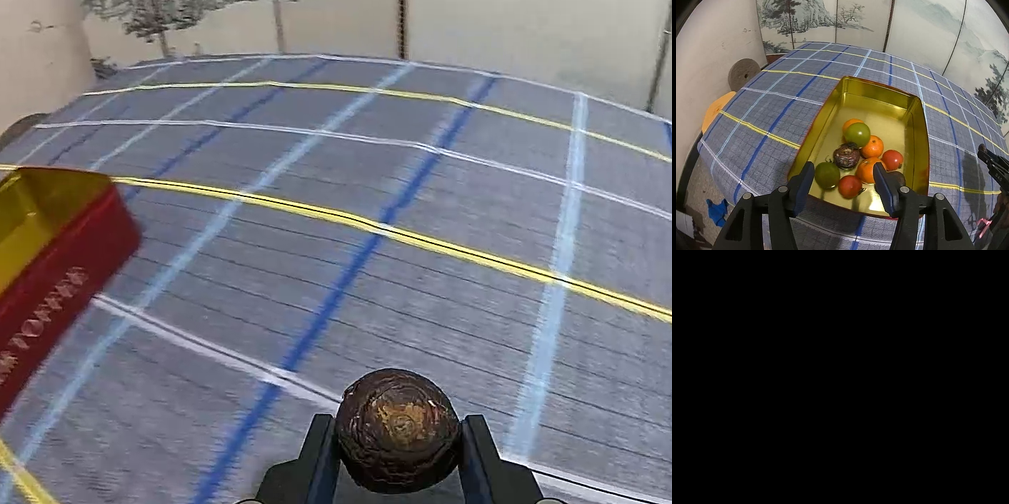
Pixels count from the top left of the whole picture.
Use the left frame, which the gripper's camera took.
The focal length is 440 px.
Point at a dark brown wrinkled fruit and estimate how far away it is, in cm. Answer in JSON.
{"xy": [398, 430], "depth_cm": 10.7}
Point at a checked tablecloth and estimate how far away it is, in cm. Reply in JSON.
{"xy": [542, 274], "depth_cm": 22.7}
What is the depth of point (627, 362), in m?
0.188
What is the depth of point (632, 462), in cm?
15.5
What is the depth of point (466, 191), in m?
0.279
